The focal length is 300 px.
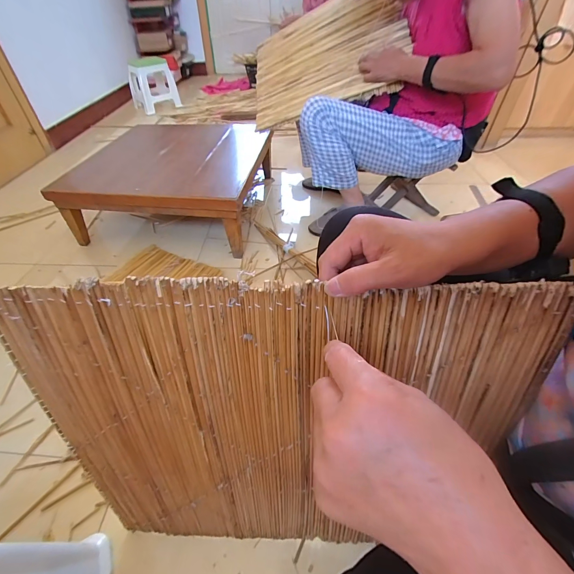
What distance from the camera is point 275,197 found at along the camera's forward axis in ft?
4.333

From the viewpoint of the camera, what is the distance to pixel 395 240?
0.782 feet

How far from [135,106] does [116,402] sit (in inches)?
95.69

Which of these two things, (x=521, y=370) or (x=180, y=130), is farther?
(x=180, y=130)

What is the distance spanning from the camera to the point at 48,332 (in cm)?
27.0

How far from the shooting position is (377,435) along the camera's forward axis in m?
0.152

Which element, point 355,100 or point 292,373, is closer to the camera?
point 292,373

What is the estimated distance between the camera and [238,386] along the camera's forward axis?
0.310 meters

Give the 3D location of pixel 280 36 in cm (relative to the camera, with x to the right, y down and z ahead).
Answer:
(-3.1, -92.9, 110.7)

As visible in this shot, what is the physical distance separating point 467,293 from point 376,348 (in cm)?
8.6

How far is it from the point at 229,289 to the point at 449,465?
0.178 metres

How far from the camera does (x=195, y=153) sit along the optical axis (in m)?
1.104

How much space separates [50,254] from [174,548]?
1.001 m

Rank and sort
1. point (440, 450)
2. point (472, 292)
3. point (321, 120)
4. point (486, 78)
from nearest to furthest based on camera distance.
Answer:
point (440, 450) → point (472, 292) → point (486, 78) → point (321, 120)

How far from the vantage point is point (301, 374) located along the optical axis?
0.301 meters

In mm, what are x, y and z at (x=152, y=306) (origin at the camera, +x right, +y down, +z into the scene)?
(-119, 17, 257)

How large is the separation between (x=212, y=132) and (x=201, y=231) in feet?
1.418

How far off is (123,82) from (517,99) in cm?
246.4

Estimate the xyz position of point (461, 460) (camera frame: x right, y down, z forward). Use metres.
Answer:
(0.081, 0.081, 0.152)

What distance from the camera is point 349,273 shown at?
0.781 ft

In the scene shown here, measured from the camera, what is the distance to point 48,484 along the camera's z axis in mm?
559

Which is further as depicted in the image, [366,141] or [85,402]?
[366,141]

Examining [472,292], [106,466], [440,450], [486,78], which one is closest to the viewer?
[440,450]
